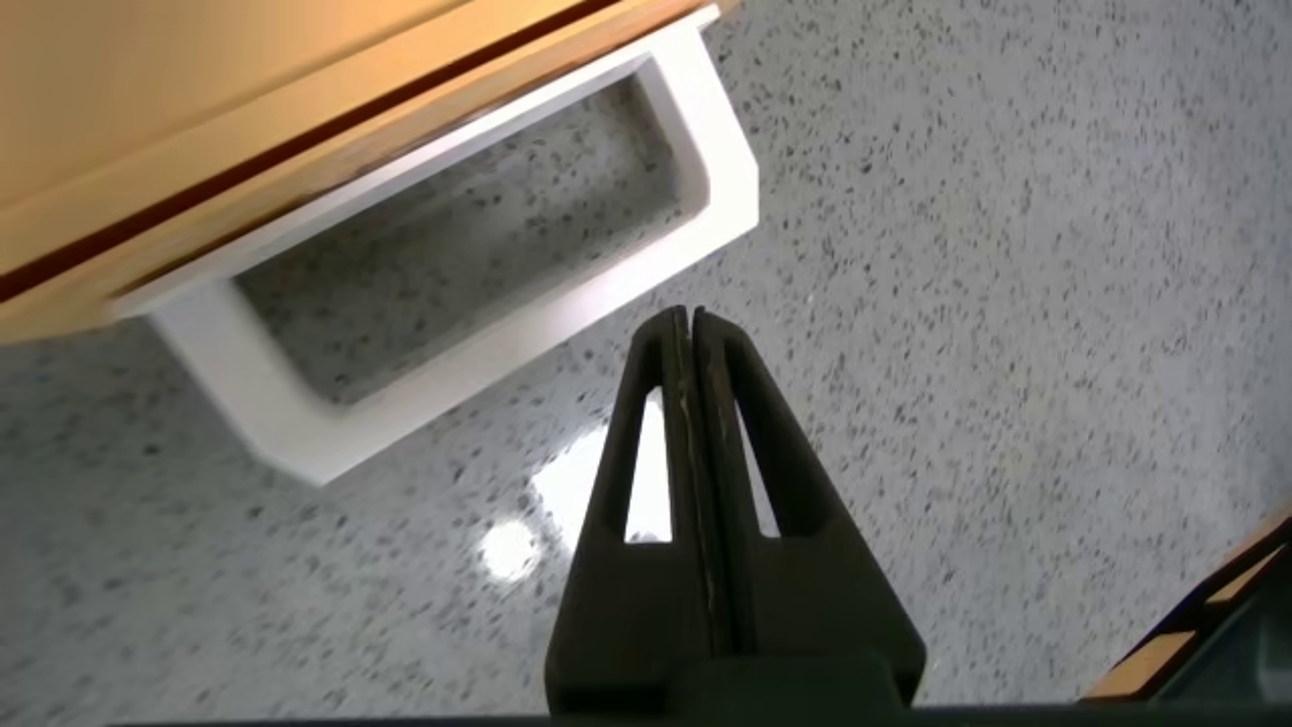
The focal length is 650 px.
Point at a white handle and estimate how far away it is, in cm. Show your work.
Position in the image: (307, 435)
Edges: (211, 396), (740, 127)
Apparent span = sqrt((740 - 211)^2 + (396 - 127)^2) = 593 px
Actual span ≈ 14.4 cm
Distance from the camera = focal length * actual span / apparent span = 650 * 14.4 / 593 = 15.8 cm
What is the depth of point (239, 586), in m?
0.187
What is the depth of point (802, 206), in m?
0.232
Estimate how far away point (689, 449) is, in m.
0.089
